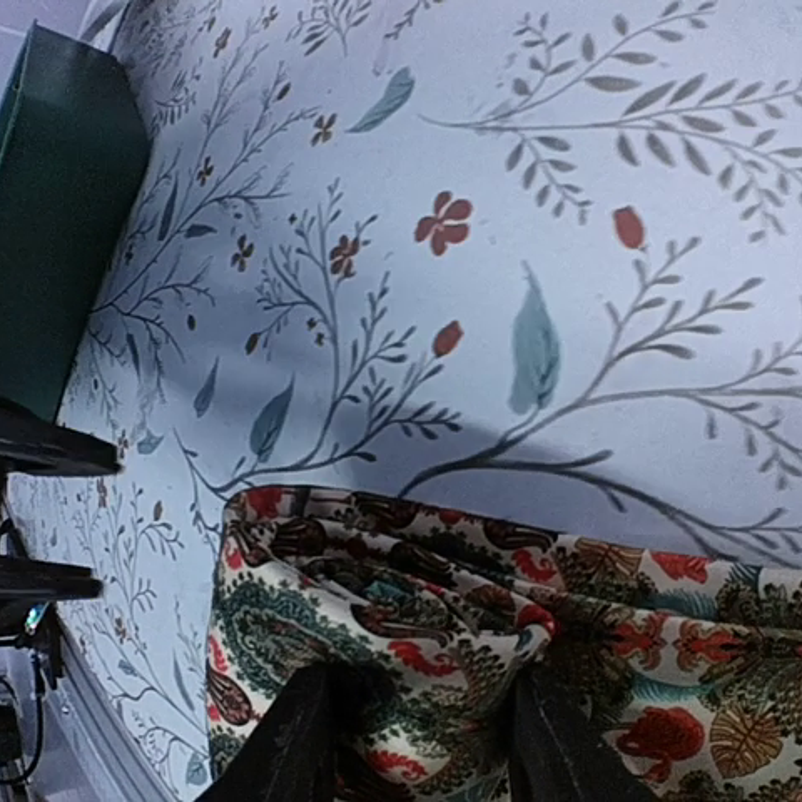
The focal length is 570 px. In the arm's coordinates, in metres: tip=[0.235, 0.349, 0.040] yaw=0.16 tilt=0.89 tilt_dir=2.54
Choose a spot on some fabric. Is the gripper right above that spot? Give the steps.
Fabric: at (736, 680)
Going straight down, the gripper lands at: (421, 688)
Offset right in the image ≈ 0.050 m
Offset up in the image ≈ 0.002 m
Image right, in the arm's axes = (cos(yaw), sin(yaw)) = (cos(0.16), sin(0.16)) = (0.987, 0.159)
Image up, in the arm's axes = (-sin(yaw), cos(yaw)) = (-0.159, 0.987)
Move = offset right × image right + offset up × image up = 0.050 × (0.987, 0.159) + 0.002 × (-0.159, 0.987) = (0.049, 0.010) m
Goal = tip + move = (0.235, 0.349) + (0.049, 0.010) = (0.284, 0.359) m
Length of the move = √(0.049² + 0.010²) = 0.050 m
Lined up (within 0.02 m)? 0.050 ≥ 0.02, so no
